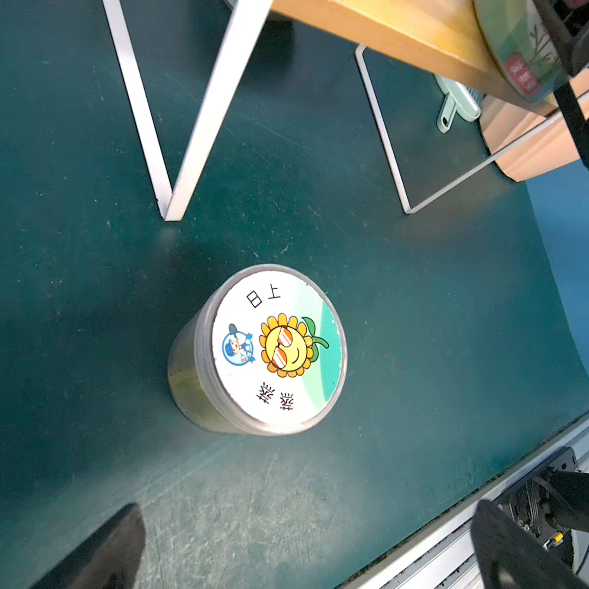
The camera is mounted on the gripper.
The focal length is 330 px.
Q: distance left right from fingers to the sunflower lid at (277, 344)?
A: left by 1.6 centimetres
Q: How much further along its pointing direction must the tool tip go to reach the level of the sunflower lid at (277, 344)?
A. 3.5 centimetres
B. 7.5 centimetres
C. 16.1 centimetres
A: B
